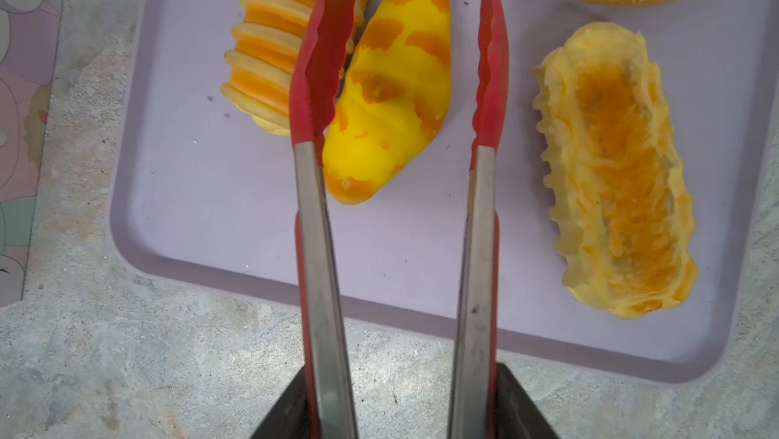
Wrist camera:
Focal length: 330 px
> Which half of the frame is the worse place to drop a tool that must not touch the frilled loaf, right or left?
Right
> Taking max over x of the image's centre point and the lilac tray at (232, 223), which would be picked, the centre or the object?
The centre
